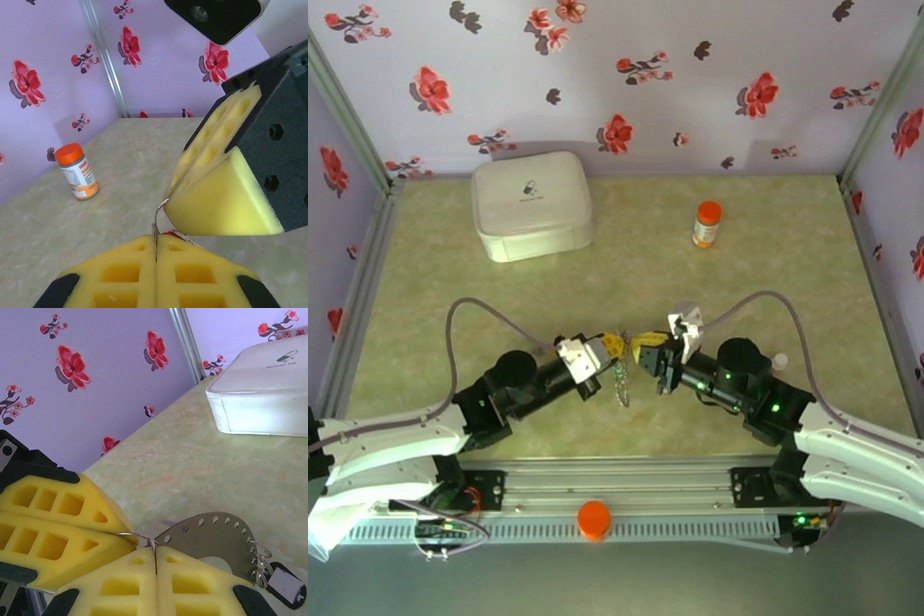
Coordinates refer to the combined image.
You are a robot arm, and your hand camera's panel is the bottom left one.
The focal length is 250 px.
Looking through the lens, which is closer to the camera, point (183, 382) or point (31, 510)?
point (31, 510)

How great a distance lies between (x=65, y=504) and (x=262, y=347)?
59.1cm

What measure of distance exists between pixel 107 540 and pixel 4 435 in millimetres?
101

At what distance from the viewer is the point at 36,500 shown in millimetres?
111

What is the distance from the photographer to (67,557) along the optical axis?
0.096m

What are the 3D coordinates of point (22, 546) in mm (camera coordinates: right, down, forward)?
(-54, 35, 101)

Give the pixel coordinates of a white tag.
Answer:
[284,590]

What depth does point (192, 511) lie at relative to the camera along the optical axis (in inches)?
15.59

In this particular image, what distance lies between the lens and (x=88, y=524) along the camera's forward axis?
103mm

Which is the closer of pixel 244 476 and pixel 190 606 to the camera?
pixel 190 606

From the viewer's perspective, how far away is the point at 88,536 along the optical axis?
3.95 inches

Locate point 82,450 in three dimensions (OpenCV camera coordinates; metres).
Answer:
(-0.213, -0.033, 0.742)

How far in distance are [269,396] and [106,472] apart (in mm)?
386

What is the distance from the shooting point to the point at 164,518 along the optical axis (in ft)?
1.346

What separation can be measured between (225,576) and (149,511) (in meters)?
0.373

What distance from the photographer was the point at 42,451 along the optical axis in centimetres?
68.0

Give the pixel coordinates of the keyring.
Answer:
(220,533)

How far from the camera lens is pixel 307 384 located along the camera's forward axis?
0.375 m

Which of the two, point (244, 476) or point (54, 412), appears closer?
point (244, 476)
